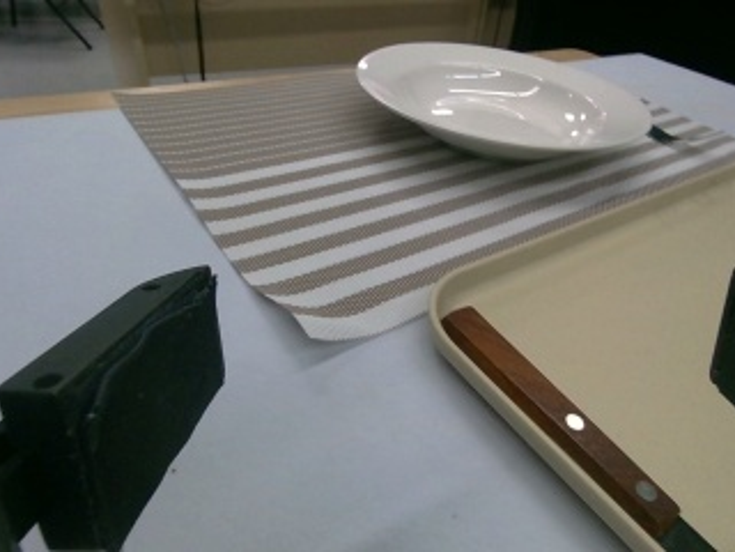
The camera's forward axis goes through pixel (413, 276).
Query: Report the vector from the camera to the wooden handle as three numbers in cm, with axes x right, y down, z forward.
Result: (3.0, 2.9, 17.9)
